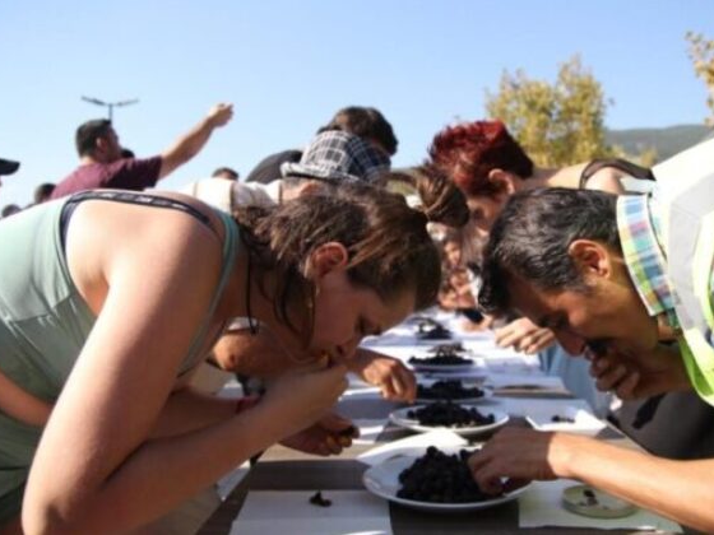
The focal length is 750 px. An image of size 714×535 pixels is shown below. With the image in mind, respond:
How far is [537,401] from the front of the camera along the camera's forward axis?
287 cm

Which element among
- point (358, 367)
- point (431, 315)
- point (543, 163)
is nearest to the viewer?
point (358, 367)

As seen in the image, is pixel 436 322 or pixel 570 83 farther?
pixel 570 83

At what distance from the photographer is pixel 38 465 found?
121cm

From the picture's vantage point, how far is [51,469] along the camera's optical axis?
47.3 inches

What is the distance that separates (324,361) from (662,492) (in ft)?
2.49

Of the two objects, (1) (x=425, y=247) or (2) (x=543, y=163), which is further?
(2) (x=543, y=163)

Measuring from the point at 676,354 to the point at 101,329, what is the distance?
4.66 ft

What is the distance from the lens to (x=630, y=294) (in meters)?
1.59

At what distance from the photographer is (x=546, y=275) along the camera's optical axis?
1654 mm

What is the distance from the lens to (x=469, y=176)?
3.29 meters

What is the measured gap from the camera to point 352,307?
1660 millimetres

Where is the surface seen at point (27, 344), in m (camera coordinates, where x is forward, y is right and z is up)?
(1.46, -0.63, -0.15)

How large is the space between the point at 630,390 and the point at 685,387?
0.17 m

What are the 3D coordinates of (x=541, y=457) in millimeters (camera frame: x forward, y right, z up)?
(1577, 391, -405)

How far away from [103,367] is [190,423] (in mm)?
712

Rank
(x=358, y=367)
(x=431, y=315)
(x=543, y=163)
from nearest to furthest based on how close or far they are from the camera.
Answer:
(x=358, y=367)
(x=431, y=315)
(x=543, y=163)

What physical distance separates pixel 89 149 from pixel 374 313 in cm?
366

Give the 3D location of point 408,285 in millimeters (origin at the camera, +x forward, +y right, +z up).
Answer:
(1737, 120, -43)

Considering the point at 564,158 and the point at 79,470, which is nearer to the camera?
the point at 79,470

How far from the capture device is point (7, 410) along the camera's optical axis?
5.06 ft

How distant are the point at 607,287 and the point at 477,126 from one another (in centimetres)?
192

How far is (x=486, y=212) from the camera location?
3.29 meters
